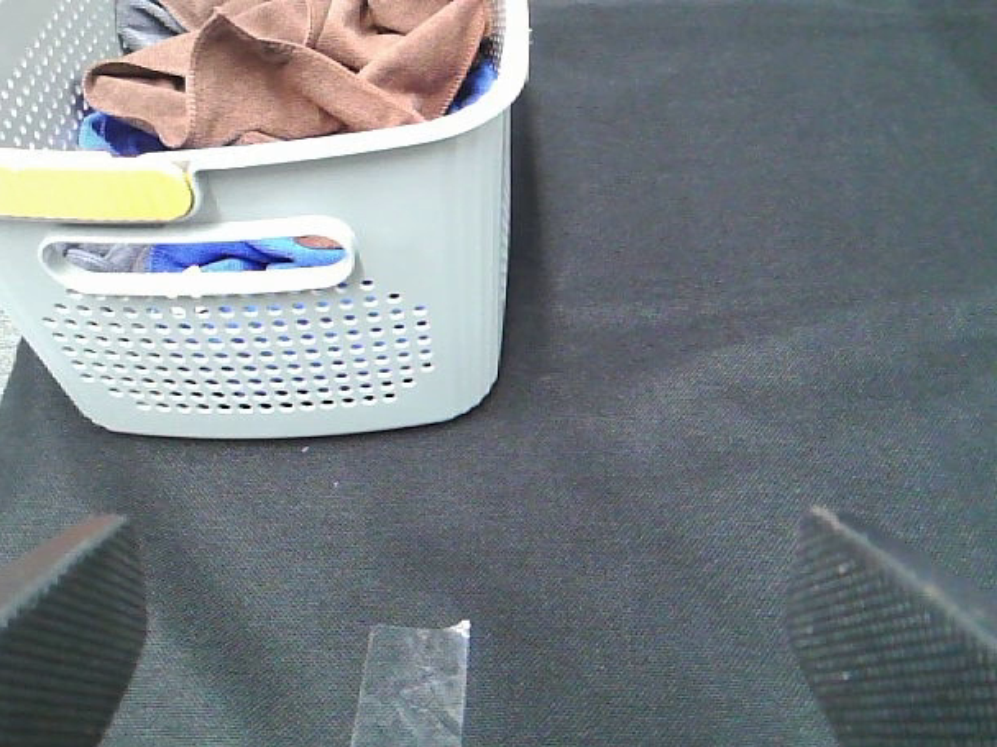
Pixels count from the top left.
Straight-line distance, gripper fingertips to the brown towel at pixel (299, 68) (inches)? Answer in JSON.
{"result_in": 14.8}
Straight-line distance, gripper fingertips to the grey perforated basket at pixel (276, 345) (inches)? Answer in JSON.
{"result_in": 10.1}
